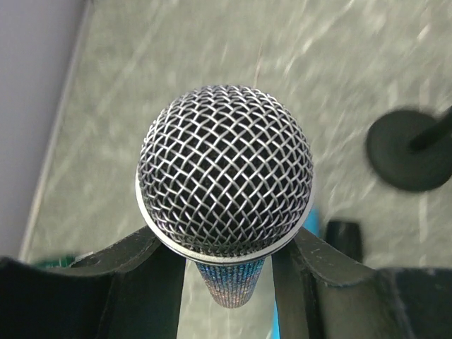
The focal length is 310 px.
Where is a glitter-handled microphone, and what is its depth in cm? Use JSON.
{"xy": [226, 180], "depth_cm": 8.0}
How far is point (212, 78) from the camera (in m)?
0.438
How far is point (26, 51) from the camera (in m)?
0.425
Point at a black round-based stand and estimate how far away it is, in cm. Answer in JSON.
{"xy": [411, 144], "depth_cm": 36.1}
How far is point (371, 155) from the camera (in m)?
0.376
